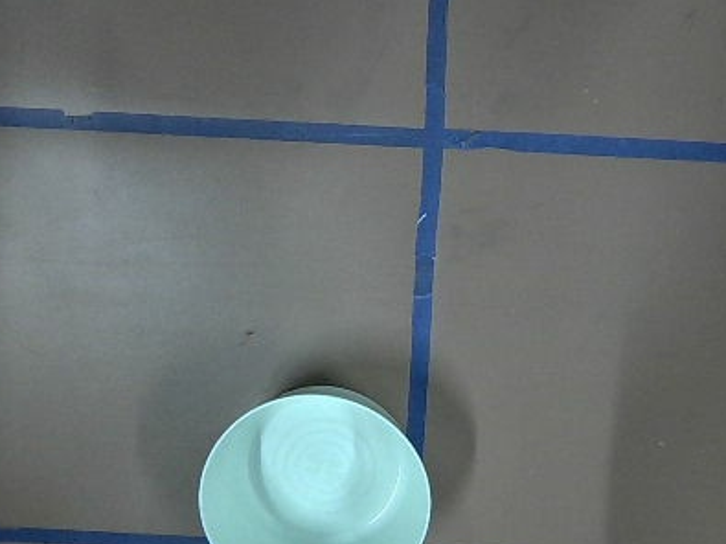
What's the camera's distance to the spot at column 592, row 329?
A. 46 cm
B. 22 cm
A. 46 cm
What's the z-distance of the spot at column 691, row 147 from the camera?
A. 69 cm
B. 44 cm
B. 44 cm
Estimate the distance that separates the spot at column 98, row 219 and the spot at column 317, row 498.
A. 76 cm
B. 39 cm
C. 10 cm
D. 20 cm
D. 20 cm
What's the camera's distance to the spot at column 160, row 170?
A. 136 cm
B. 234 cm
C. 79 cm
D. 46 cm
D. 46 cm
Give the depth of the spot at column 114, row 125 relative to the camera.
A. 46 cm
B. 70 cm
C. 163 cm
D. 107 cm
A. 46 cm
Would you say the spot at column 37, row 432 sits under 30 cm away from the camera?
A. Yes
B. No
B. No
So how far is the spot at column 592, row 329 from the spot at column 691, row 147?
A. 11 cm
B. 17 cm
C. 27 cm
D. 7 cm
A. 11 cm
